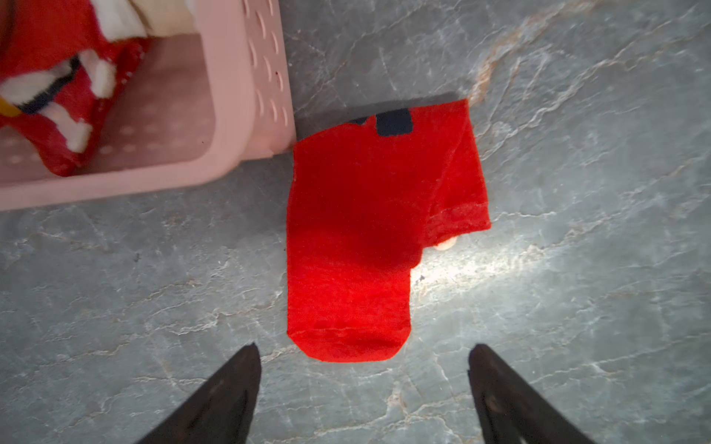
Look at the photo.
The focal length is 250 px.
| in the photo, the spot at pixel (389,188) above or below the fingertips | Above |
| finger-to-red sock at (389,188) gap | 8 centimeters |
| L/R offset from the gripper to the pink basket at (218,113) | Left: 3 centimeters |
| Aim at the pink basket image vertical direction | Up |
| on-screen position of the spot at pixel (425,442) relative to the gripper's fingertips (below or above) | Below |
